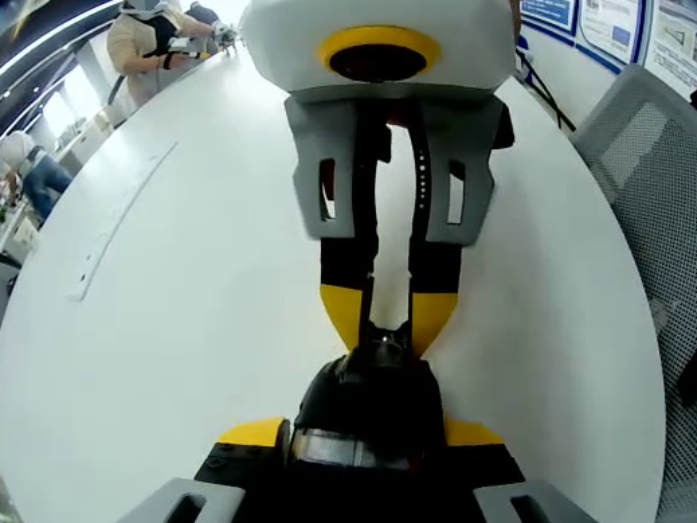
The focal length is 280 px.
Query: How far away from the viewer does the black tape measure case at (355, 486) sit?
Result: around 5.7 centimetres
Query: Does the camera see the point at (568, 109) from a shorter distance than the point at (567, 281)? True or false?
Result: false
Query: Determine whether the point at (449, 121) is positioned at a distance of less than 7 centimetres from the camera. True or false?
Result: false
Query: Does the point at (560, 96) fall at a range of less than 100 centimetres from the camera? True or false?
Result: false
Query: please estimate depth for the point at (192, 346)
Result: around 18.0 centimetres
